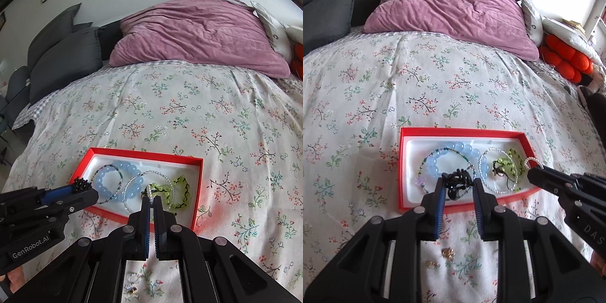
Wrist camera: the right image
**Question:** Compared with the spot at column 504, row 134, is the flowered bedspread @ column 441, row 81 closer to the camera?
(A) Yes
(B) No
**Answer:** B

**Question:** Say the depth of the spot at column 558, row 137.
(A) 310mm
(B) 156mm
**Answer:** A

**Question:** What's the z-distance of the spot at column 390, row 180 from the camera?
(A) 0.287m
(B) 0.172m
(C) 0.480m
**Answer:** B

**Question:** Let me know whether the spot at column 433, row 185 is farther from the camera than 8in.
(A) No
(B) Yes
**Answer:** A

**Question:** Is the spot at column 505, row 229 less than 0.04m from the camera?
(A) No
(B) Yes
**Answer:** A

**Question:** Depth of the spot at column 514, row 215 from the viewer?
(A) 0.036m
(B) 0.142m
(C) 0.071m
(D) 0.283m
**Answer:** C

